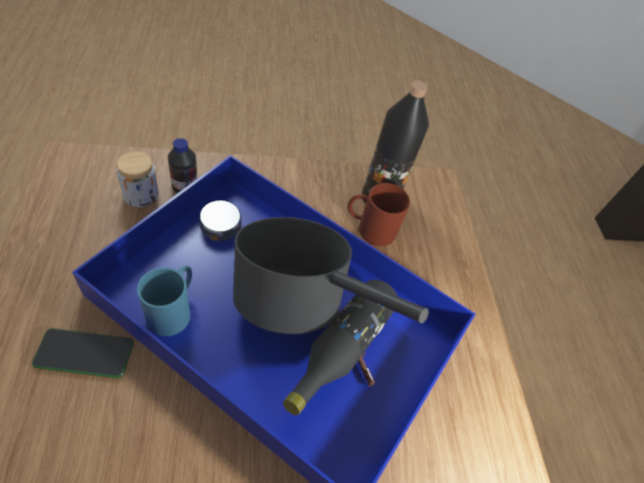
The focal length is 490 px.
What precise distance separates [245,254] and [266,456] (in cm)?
34.3

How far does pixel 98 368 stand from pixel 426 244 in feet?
2.278

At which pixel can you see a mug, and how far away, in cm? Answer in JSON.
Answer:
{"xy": [162, 294], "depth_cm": 90.0}

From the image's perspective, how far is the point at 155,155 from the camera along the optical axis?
1.137 m

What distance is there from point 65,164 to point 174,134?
1.132 meters

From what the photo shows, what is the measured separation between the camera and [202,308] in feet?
3.018

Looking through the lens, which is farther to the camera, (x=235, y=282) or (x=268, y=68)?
(x=268, y=68)

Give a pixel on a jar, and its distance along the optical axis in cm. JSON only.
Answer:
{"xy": [137, 179], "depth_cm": 97.7}

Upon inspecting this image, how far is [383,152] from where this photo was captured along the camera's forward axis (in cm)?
101.2

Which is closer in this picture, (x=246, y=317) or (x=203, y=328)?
(x=246, y=317)

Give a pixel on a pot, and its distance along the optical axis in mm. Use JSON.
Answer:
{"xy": [299, 294], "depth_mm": 777}

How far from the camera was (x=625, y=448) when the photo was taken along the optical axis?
5.281ft

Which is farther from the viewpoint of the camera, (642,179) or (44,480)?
(642,179)

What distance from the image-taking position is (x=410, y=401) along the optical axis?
87.0cm

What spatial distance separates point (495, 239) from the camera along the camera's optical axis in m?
2.074

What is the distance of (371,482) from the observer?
731 mm

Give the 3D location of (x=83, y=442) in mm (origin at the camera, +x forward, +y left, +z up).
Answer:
(758, 367, -308)

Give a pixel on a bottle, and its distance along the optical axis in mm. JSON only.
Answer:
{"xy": [181, 165], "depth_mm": 1012}

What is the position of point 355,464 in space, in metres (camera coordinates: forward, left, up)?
(0.795, -0.054, -0.358)

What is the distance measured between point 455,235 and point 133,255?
0.691m

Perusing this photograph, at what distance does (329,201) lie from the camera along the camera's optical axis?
3.709ft
